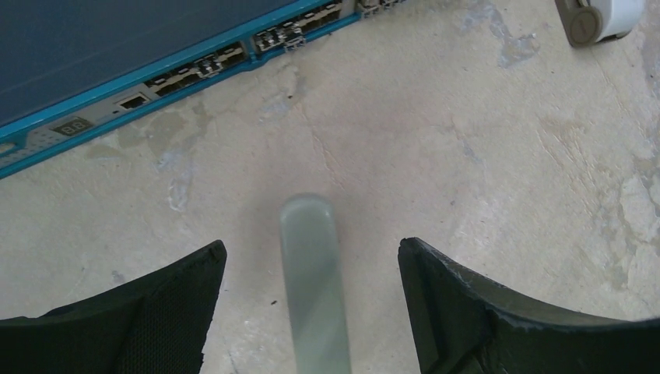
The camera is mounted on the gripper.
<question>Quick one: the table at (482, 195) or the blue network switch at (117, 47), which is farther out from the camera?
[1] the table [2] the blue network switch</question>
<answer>1</answer>
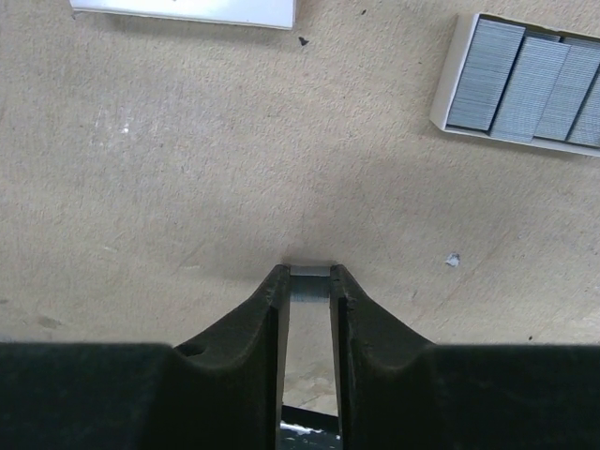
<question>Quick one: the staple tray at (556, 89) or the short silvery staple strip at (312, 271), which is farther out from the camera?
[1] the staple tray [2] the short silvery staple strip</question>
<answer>2</answer>
